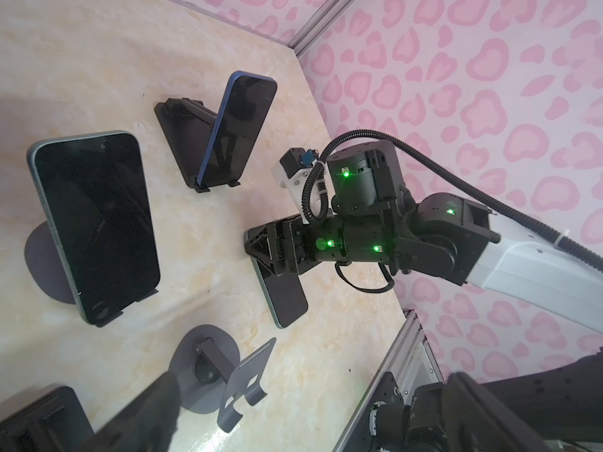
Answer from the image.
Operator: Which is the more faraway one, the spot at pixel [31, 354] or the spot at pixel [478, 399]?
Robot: the spot at pixel [31, 354]
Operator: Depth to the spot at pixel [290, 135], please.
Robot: Roughly 23.3 inches.
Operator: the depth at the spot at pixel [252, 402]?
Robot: Maybe 12.0 inches.
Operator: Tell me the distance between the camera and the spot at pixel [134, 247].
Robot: About 10.3 inches from the camera.
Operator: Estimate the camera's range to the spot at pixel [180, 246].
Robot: Roughly 13.8 inches from the viewpoint.
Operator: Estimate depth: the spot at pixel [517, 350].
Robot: Approximately 25.2 inches.
